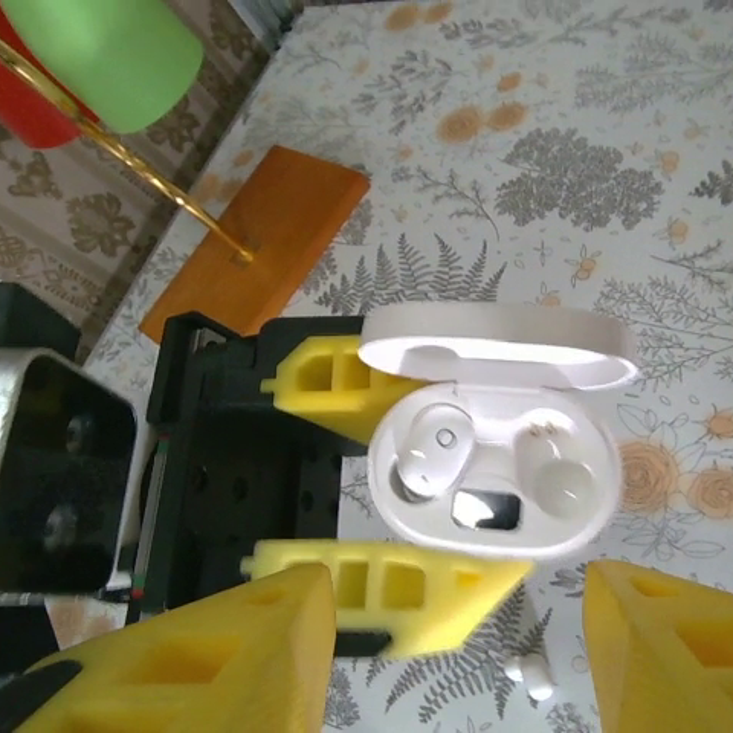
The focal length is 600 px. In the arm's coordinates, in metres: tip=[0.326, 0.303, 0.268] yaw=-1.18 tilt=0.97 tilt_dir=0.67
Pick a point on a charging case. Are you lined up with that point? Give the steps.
Charging case: pixel (494, 519)
Where the gripper would land if lowered straight down: (642, 646)
Offset right in the image ≈ -0.006 m
Offset up in the image ≈ 0.020 m
Image right, in the arm's axes = (cos(yaw), sin(yaw)) = (cos(-1.18), sin(-1.18)) = (0.381, -0.925)
Image up, in the arm's axes = (-sin(yaw), cos(yaw)) = (0.925, 0.381)
Move = offset right * image right + offset up * image up = -0.006 * (0.381, -0.925) + 0.020 * (0.925, 0.381) = (0.016, 0.013) m
New position = tip + move = (0.326, 0.303) + (0.016, 0.013) = (0.342, 0.316) m
Length of the move = sqrt(0.016^2 + 0.013^2) = 0.021 m
Lined up (within 0.02 m)? 0.021 >= 0.02, so no
